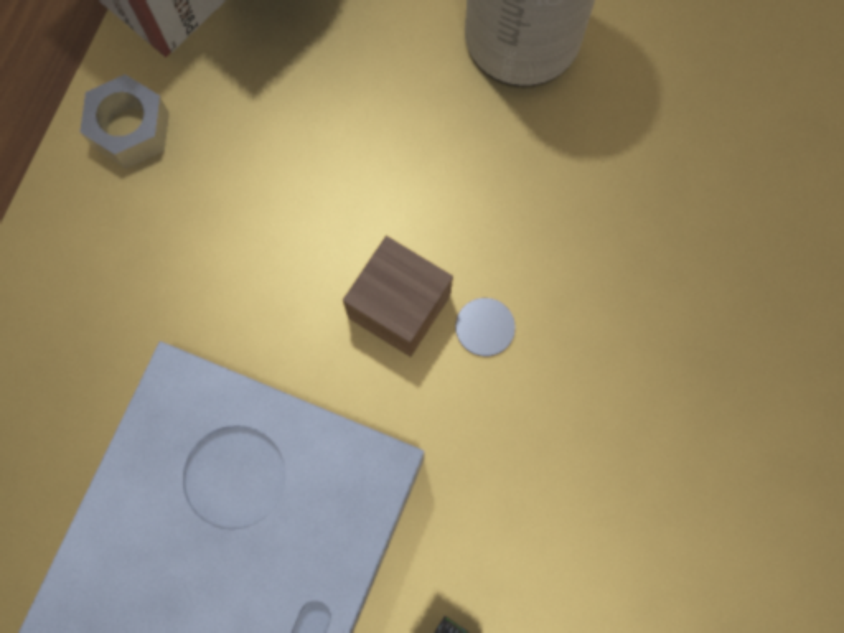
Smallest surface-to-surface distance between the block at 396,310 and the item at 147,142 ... 110 millimetres
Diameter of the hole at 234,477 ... 38 millimetres
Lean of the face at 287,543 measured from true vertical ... 90 degrees
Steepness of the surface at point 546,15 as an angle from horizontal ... 90 degrees
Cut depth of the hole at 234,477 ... 5 millimetres
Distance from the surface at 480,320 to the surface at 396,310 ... 46 millimetres
